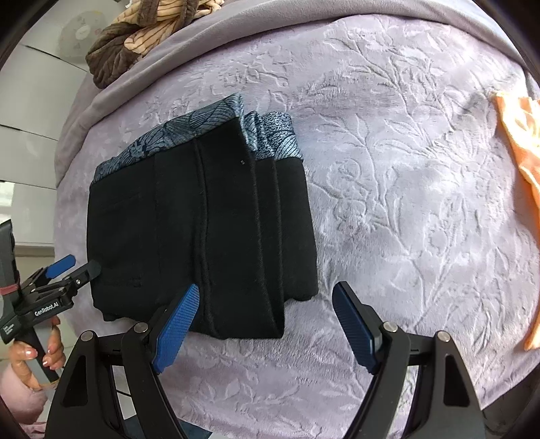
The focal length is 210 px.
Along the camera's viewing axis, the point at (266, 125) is 17 centimeters out.
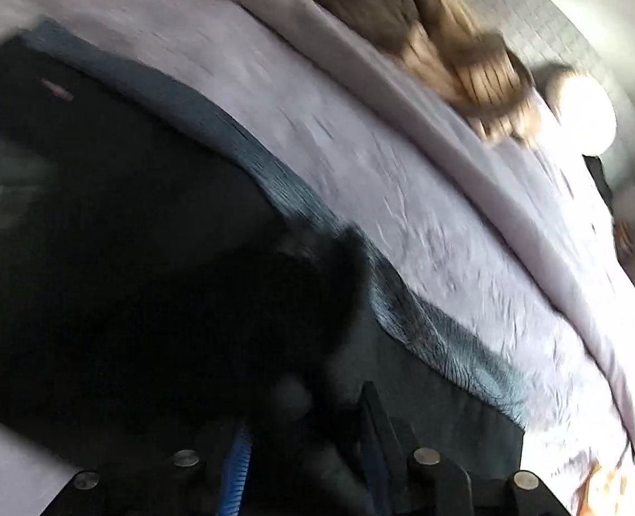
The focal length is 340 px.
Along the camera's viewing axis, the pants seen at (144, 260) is 12 centimeters out.
